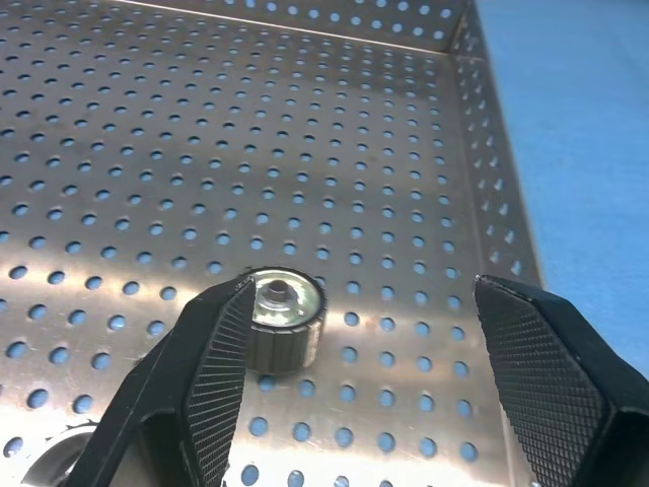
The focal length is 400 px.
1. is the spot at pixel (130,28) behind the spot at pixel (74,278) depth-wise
yes
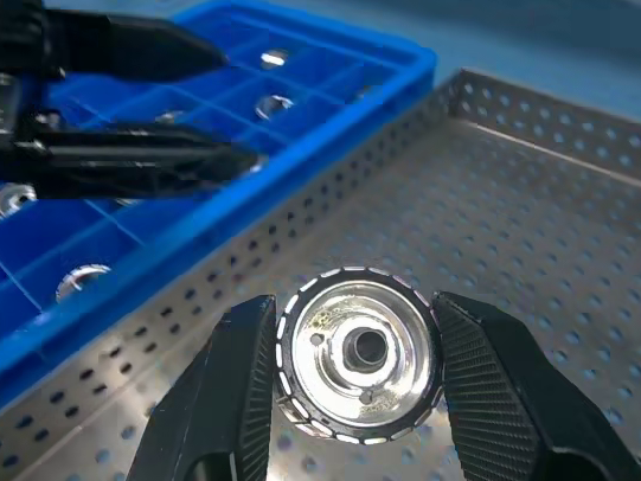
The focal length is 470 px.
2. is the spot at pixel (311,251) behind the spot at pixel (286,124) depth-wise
no
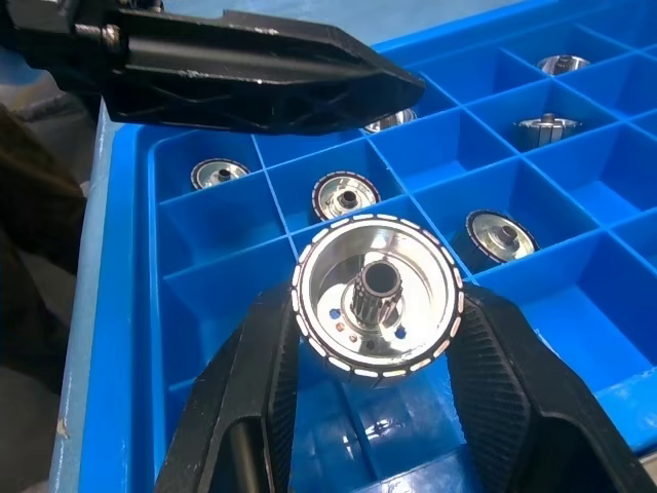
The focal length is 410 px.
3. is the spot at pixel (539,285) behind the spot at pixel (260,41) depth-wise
yes
